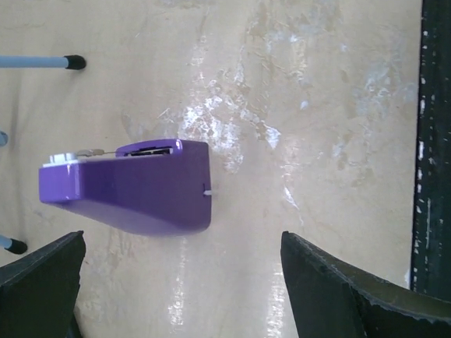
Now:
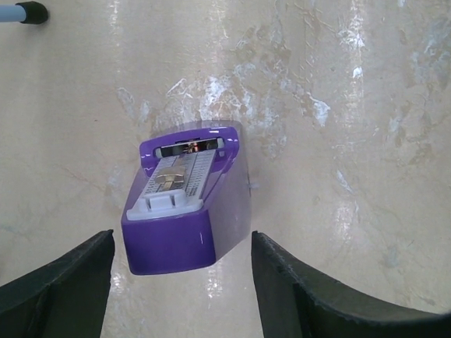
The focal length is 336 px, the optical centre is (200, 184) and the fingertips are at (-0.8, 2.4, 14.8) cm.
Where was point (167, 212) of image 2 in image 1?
[61, 163]
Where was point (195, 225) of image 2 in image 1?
[76, 172]
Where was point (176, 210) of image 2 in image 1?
[66, 162]
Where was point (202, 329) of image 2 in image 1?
[164, 317]
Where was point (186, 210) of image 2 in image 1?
[71, 162]
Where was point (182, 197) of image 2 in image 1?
[74, 155]
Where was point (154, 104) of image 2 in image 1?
[146, 127]
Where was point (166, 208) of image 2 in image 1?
[62, 161]
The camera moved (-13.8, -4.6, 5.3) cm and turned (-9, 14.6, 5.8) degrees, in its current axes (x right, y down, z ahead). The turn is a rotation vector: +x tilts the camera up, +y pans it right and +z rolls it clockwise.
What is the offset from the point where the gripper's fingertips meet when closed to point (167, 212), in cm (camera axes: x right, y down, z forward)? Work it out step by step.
Match in image 1: (61, 163)
Lens distortion: small
Corrected for the turn = (61, 163) rotated by (9, -14.6, -5.8) degrees = (-63, 123)
Shift in x = -63 - 167 = -230 px
Pixels from centre = -63 - 200 = -263 px
Depth = (focal length · move right - pixels from centre · move ahead) / shift = (336 · (-13.8) - (-263) · 5.3) / (-230) = (-4636.8 - (-1393.9)) / (-230) = -3242.9 / (-230) = 14.1 cm
Right of the camera = (x - centre x) · depth / focal length = (167 - 200) · 14.1 / 336 = -1.4 cm
Down from the camera = (y - centre y) · depth / focal length = (212 - 184) · 14.1 / 336 = 1.2 cm
From the fingertips = (right, down, depth) - fingertips = (-1.4, 1.2, 14.1) - (-0.8, 2.4, 14.8) = (-0.6, -1.2, -0.7) cm
Between the fingers? maybe
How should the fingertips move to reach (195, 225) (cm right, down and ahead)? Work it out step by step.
Match in image 1: (76, 172)
Lens distortion: small
Corrected for the turn = (76, 172) rotated by (9, -14.6, -5.8) degrees = (-41, 132)
Shift in x = -41 - 195 = -236 px
Pixels from centre = -41 - 200 = -241 px
Depth = (focal length · move right - pixels from centre · move ahead) / shift = (336 · (-13.8) - (-241) · 5.3) / (-236) = (-4636.8 - (-1277.3)) / (-236) = -3359.5 / (-236) = 14.2 cm
Right of the camera = (x - centre x) · depth / focal length = (195 - 200) · 14.2 / 336 = -0.2 cm
Down from the camera = (y - centre y) · depth / focal length = (225 - 184) · 14.2 / 336 = 1.7 cm
From the fingertips = (right, down, depth) - fingertips = (-0.2, 1.7, 14.2) - (-0.8, 2.4, 14.8) = (0.6, -0.7, -0.6) cm
Between the fingers? yes
